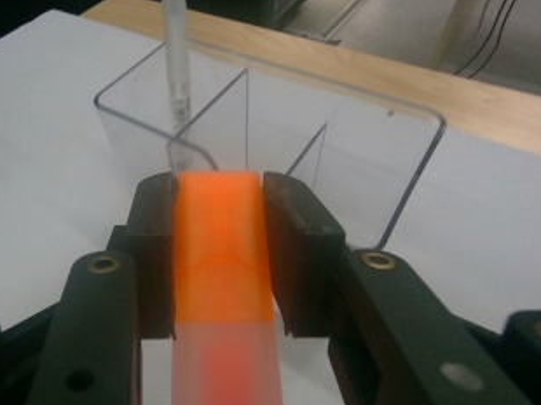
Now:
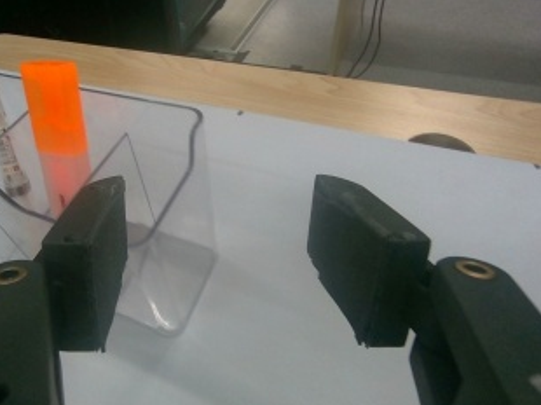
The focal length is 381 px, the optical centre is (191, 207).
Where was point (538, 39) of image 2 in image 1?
out of view
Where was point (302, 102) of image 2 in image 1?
[452, 108]
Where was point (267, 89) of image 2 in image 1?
[411, 90]
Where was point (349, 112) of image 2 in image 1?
[508, 128]
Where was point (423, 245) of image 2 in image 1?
on the gripper
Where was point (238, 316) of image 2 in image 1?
hidden
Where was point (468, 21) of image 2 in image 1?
out of view
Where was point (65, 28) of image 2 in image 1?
out of view
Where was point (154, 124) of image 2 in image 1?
[364, 119]
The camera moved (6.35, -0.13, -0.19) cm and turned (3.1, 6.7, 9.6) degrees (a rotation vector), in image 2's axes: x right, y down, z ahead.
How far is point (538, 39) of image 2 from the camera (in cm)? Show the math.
Match in image 1: out of view, so can't triangulate
Estimated depth ≈ 150.6 cm
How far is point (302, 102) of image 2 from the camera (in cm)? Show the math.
Match in image 1: (452, 108)
Lens distortion: small
Corrected for the turn = (452, 108) rotated by (-3.1, -6.7, -9.6) degrees = (372, 100)
Disparity in x = 372 - 302 = 70 px
Pixels from centre = 372 - 191 = 181 px
Depth = (focal length · move right - pixels from centre · move ahead) / disparity = (381 · 6.35 - 181 · (-0.19)) / 70 = (2419.35 - (-34.39)) / 70 = 2453.74 / 70 = 35.1 cm
